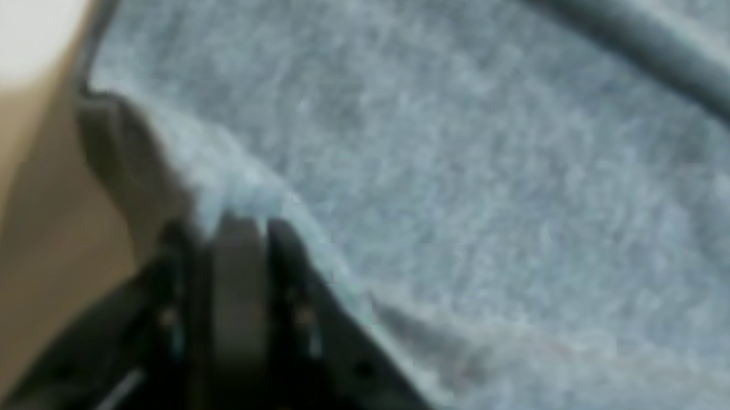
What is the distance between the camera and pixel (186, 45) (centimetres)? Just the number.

16.0

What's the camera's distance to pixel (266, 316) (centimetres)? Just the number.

9.7

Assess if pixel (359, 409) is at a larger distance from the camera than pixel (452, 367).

no

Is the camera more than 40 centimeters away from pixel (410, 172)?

no

